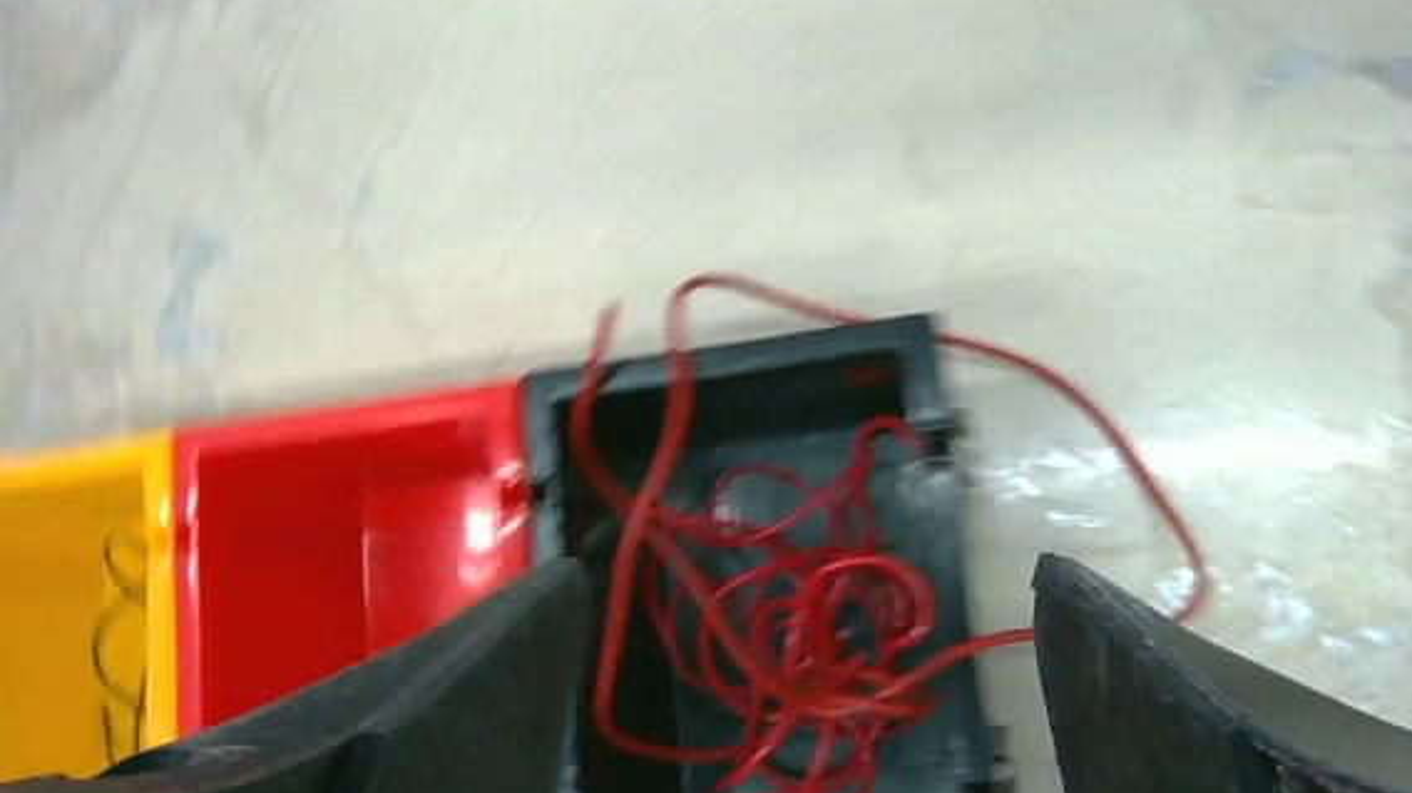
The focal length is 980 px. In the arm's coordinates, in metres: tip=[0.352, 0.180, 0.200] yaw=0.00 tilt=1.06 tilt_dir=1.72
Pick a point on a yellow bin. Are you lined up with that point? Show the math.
Yellow bin: pixel (85, 510)
Going straight down, the gripper lands at: (925, 599)
Gap right in the picture ≈ -0.297 m
Gap up in the picture ≈ 0.032 m
Picture right, in the arm's axes = (cos(yaw), sin(yaw)) = (cos(0.00), sin(0.00)) = (1.000, 0.000)
Picture up, in the arm's axes = (-sin(yaw), cos(yaw)) = (0.000, 1.000)
Move = gap right × picture right + gap up × picture up = -0.297 × (1.000, 0.000) + 0.032 × (0.000, 1.000) = (-0.297, 0.032) m
New position = tip + move = (0.352, 0.180) + (-0.297, 0.032) = (0.055, 0.212) m
Distance to move = √((-0.297)² + 0.032²) = 0.299 m
Lined up (within 0.02 m)? 0.299 ≥ 0.02, so no
